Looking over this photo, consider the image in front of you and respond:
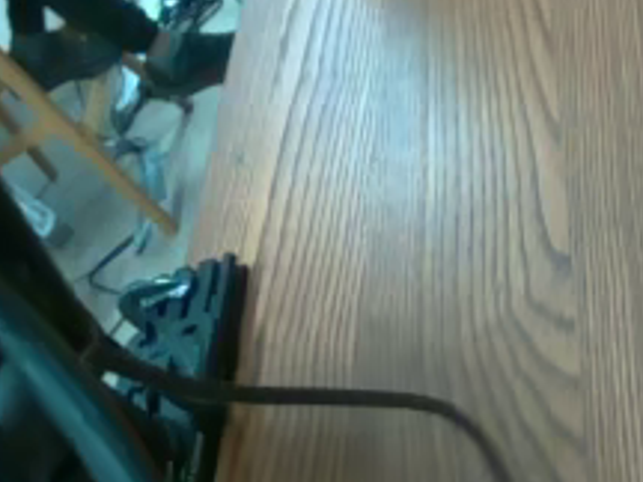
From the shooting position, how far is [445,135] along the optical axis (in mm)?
609

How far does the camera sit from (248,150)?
2.364 ft

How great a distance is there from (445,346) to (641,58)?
203mm

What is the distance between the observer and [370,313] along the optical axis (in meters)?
0.548

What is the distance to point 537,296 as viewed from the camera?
0.491 m

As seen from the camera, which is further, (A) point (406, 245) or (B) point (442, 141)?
(B) point (442, 141)

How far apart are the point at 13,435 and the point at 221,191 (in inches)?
12.73

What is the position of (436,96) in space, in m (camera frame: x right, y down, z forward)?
(0.074, -0.094, 0.638)

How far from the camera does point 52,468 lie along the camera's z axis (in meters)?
0.431

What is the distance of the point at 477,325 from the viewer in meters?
0.502

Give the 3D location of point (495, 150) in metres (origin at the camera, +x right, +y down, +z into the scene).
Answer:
(0.101, -0.053, 0.575)

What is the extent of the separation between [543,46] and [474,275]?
17.3 cm

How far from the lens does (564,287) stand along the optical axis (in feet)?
1.595

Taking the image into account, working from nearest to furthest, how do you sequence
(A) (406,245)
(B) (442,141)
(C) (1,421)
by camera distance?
(C) (1,421) < (A) (406,245) < (B) (442,141)

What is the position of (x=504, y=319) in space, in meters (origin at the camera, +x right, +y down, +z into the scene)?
(0.091, 0.040, 0.494)

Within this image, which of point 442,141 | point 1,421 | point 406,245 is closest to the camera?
point 1,421

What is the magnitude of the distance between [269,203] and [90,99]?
193.1 cm

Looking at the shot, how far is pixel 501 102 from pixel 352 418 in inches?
8.65

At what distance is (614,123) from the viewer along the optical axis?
1.761 ft

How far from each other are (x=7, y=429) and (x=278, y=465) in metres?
0.157

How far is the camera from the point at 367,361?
1.722 feet
